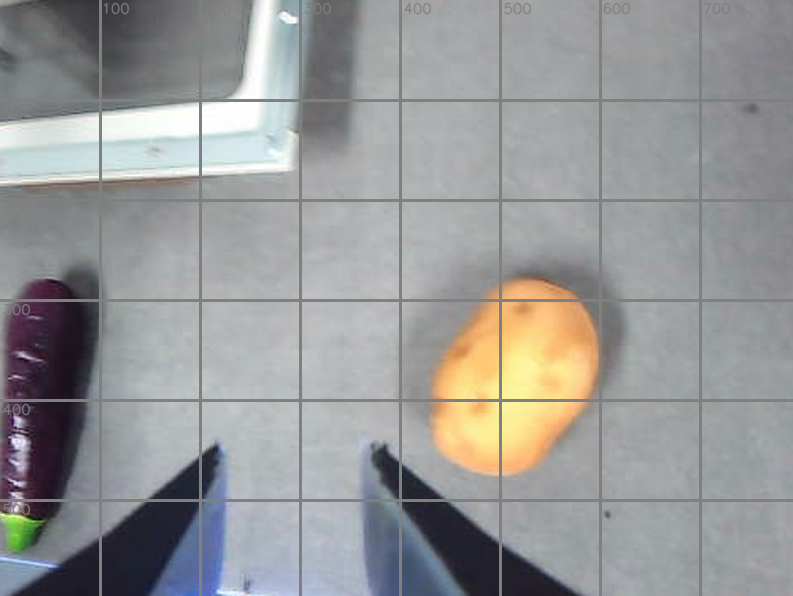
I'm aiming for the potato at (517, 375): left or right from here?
Right
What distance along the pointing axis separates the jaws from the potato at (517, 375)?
About 18.0 cm
